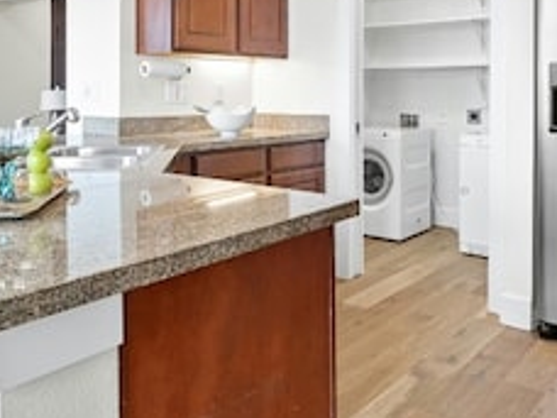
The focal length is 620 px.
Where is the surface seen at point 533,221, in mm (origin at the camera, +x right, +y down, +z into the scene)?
(1226, 32, 3029)

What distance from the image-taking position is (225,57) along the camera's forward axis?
3.92 meters

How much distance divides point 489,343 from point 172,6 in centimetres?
232

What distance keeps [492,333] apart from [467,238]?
4.49 feet

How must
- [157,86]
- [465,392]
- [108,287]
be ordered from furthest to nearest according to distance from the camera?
[157,86] > [465,392] > [108,287]

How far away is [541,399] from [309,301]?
1520 millimetres

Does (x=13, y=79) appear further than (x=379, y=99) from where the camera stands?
Yes

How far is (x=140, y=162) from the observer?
2.26 m

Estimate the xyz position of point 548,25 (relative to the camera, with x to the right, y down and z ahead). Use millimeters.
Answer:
(1261, -865, 2776)

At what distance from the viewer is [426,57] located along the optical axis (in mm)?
4861

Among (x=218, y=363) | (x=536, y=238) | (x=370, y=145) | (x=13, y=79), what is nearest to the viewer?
(x=218, y=363)

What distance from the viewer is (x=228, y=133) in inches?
141

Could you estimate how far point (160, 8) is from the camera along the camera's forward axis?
3331mm

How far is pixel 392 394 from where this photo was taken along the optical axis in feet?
8.38

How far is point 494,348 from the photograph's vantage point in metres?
2.96

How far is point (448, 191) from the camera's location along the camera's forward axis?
16.5 ft

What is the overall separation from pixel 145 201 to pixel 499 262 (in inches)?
90.6

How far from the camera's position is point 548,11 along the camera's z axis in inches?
109

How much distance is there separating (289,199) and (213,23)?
2380 mm

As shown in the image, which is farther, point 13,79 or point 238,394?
point 13,79

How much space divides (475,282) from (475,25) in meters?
1.99

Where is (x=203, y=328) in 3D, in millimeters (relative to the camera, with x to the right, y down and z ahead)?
(-131, 198, 1170)

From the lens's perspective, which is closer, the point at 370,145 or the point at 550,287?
the point at 550,287
